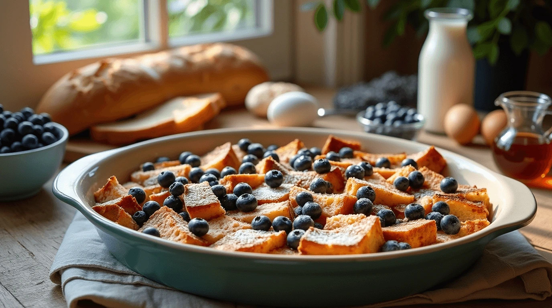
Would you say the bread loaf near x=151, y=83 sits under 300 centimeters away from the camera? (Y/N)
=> Y
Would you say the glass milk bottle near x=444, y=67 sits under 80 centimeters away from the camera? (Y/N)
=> N
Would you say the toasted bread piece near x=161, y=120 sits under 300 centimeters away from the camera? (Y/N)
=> Y
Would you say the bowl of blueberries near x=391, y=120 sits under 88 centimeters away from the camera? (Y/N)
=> N
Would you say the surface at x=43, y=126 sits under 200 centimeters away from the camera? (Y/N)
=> Y
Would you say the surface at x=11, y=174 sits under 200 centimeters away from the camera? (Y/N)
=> Y
